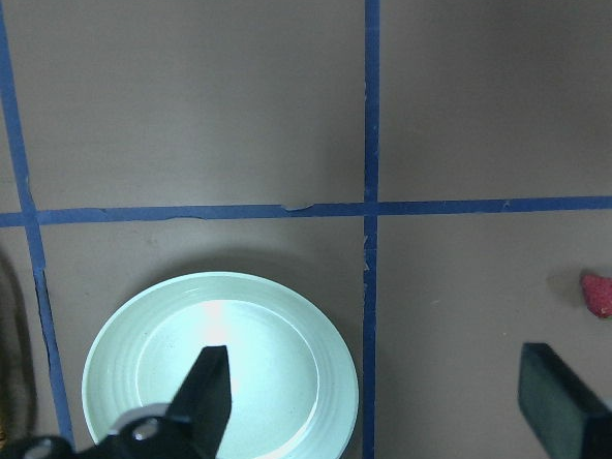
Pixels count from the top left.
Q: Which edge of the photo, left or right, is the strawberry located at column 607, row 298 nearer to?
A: right
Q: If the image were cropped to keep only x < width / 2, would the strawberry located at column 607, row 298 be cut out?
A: yes
